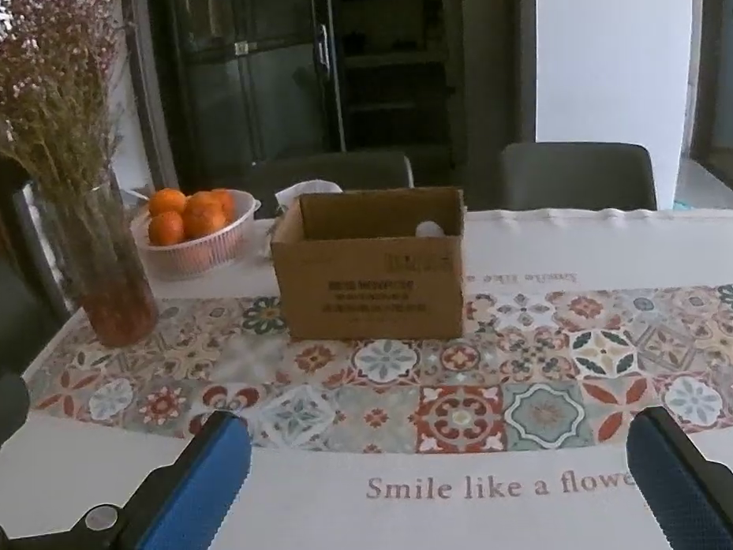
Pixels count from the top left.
To reach the patterned cloth at (554, 368), the brown cardboard box at (357, 271) would have to move horizontally in the image, toward the right.
The answer for where the patterned cloth at (554, 368) is vertically in the image relative to the brown cardboard box at (357, 271) is down.
